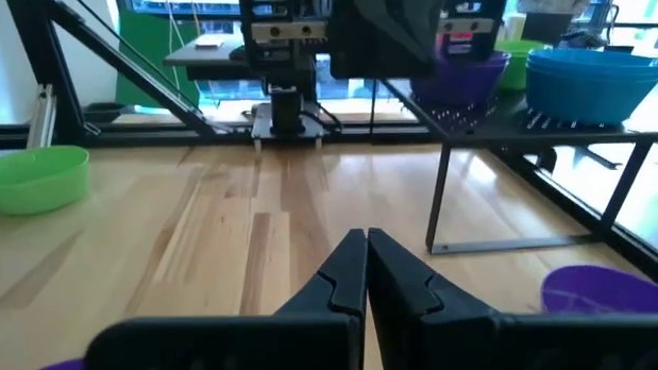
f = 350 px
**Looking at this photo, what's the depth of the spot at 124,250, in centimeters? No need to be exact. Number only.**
37

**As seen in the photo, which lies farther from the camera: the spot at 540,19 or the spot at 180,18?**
spot at 180,18

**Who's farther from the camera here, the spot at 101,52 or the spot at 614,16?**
spot at 614,16

